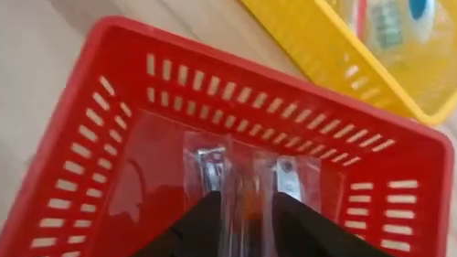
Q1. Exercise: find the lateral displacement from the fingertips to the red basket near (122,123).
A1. 5.9 cm left.

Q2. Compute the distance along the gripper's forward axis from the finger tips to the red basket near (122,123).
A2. 4.0 cm.

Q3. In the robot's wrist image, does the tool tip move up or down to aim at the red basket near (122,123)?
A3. Up.

